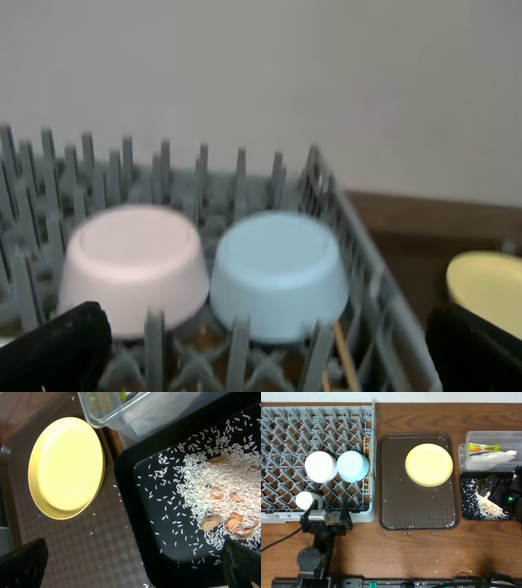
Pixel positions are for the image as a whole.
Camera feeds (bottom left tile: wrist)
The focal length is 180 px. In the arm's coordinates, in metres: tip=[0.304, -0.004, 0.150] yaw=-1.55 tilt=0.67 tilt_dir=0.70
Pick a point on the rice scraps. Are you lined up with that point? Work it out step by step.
Rice scraps: pixel (231, 485)
Where the gripper would land if lowered vertically: (185, 524)
Error right in the image: about 0.055 m
Error up in the image: about 0.050 m
Image right, in the arm's axes = (cos(yaw), sin(yaw)) = (cos(-1.55), sin(-1.55)) = (0.021, -1.000)
Image up, in the arm's axes = (-sin(yaw), cos(yaw)) = (1.000, 0.021)
Move = error right * image right + error up * image up = 0.055 * (0.021, -1.000) + 0.050 * (1.000, 0.021) = (0.051, -0.054) m
Goal = tip + move = (0.304, -0.004) + (0.051, -0.054) = (0.355, -0.058) m
Distance to move = sqrt(0.051^2 + (-0.054)^2) = 0.074 m
Lined up (within 0.02 m)? 0.074 >= 0.02, so no
